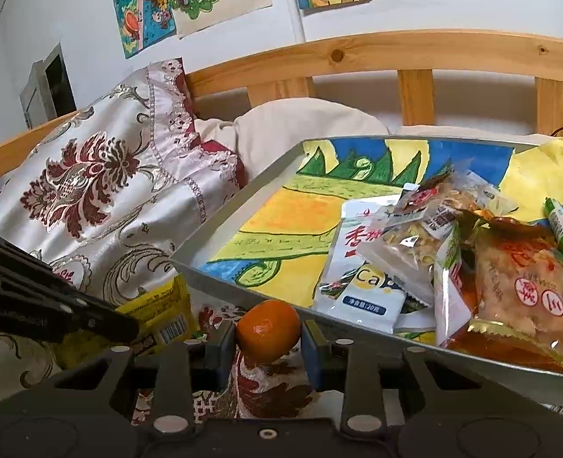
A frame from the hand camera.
How much distance separates the camera from the spot at (x=289, y=240)?
Options: 15.1 cm | 32.2 cm | 3.3 cm | 7.1 cm
32.2 cm

How much distance separates the camera from the spot at (x=8, y=125)?
Options: 143.2 cm | 38.1 cm | 277.6 cm | 73.8 cm
143.2 cm

How much distance separates the camera from the spot at (x=414, y=387)?
Options: 7.0 cm | 15.4 cm
7.0 cm

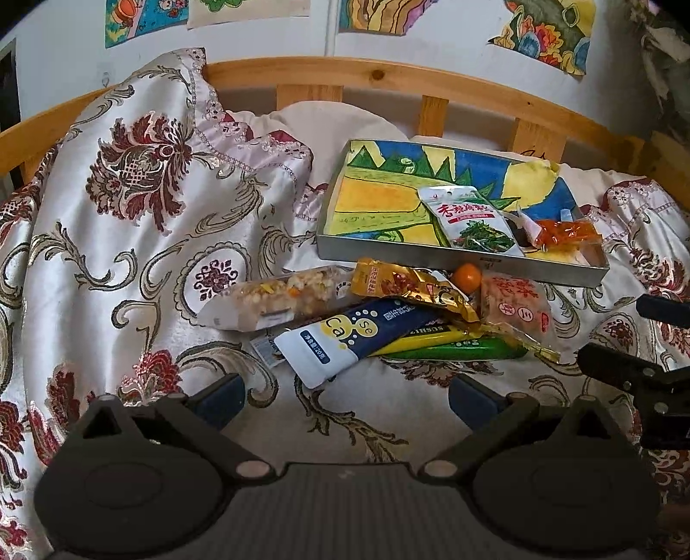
How much distance separates the camera from the spot at (x=464, y=272)?
Options: 14.8 cm | 30.6 cm
30.6 cm

How much distance separates the camera from the spot at (x=173, y=221)?
Options: 30.6 cm | 9.8 cm | 17.3 cm
30.6 cm

How much distance separates the camera from the spot at (x=354, y=263)?
Options: 34.3 cm | 16.4 cm
34.3 cm

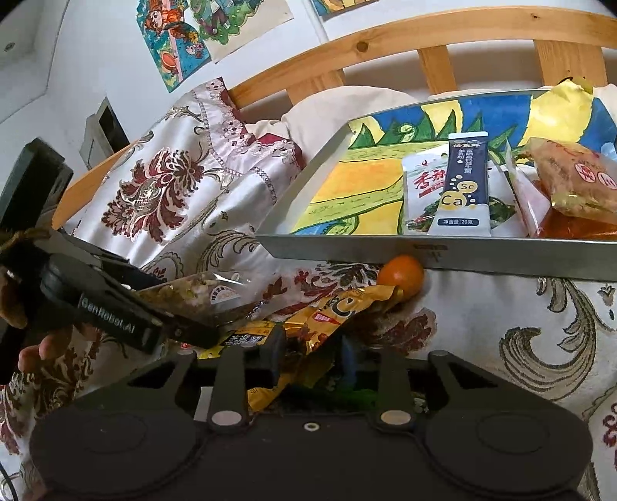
How much distance separates the camera from the spot at (x=229, y=114)?
Options: 79.8 cm | 48.4 cm
48.4 cm

How much distance separates the camera from the spot at (x=292, y=204)?
Options: 119.3 cm | 51.0 cm | 78.0 cm | 33.3 cm
33.3 cm

How much distance separates the camera from the spot at (x=550, y=364)?
Options: 37.1 cm | 19.3 cm | 10.1 cm | 71.1 cm
10.1 cm

